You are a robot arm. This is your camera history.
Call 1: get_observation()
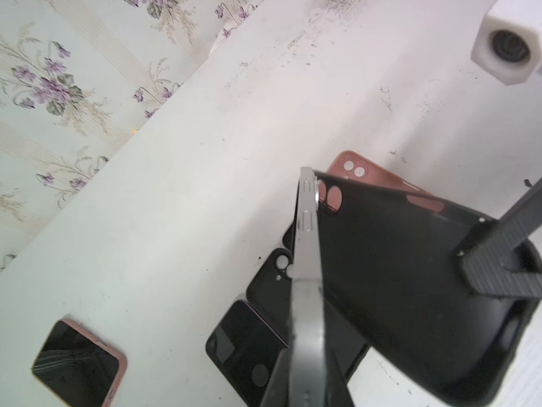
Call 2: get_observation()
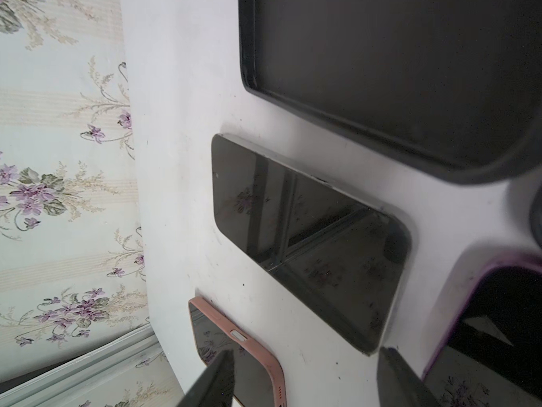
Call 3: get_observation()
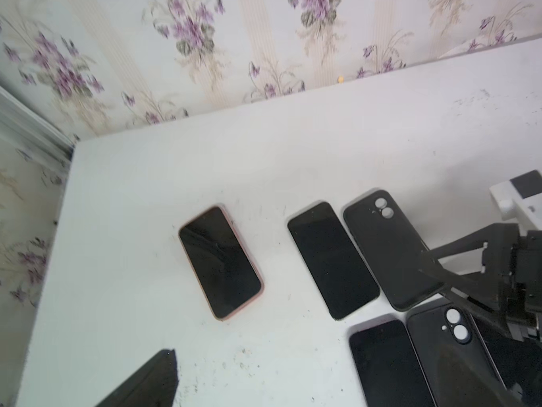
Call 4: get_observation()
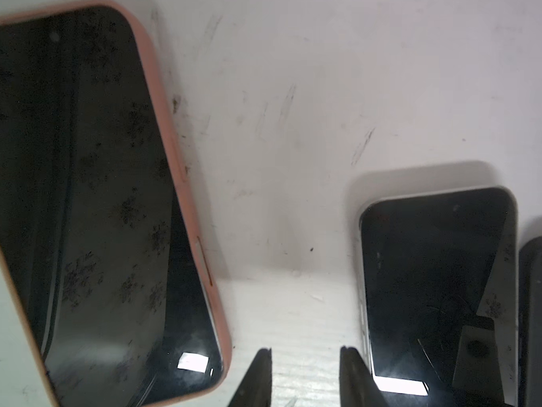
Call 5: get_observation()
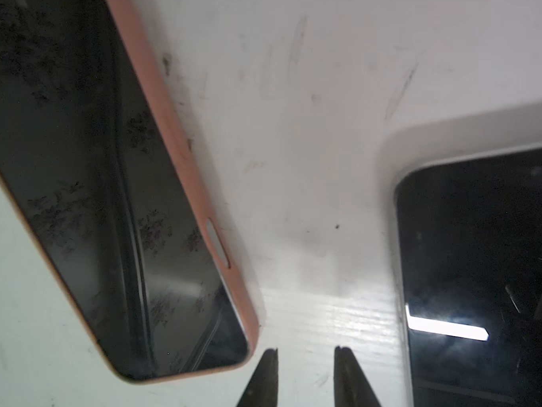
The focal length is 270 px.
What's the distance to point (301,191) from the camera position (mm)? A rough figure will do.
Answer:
101 millimetres
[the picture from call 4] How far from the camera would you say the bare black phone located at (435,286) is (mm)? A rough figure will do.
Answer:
109 millimetres
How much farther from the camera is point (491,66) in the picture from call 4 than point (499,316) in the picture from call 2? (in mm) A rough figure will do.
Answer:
37 millimetres
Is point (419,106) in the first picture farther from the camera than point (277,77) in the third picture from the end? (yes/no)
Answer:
no
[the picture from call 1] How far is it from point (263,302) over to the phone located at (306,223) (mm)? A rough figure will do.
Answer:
249 millimetres
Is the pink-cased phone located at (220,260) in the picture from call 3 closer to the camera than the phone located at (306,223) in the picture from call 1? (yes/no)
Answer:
no
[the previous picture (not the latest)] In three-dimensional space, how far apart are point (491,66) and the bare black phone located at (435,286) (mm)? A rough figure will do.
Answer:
96 millimetres
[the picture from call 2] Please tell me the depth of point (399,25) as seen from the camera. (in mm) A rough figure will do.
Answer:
85 millimetres
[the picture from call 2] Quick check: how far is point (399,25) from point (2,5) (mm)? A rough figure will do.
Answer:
403 millimetres
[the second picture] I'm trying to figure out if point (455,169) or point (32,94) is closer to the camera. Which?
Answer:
point (455,169)
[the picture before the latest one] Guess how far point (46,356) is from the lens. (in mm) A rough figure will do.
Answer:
122 millimetres
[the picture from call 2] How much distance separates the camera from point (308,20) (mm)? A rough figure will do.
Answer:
116 millimetres
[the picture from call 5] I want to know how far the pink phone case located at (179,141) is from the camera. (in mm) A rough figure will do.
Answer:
101 millimetres
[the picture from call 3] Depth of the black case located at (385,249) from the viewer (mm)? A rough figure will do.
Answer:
344 millimetres
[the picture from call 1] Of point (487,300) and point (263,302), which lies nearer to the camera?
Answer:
point (487,300)
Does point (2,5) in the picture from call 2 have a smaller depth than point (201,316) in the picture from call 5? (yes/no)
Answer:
no
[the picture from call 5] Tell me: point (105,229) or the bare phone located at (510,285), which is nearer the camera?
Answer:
the bare phone located at (510,285)
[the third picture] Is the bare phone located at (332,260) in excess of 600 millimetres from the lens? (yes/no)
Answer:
no
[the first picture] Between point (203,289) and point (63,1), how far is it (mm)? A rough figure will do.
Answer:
466 millimetres
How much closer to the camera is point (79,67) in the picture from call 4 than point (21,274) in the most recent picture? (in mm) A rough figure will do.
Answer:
35 millimetres
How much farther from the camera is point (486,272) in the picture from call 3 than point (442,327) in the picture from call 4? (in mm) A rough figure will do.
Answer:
88 millimetres
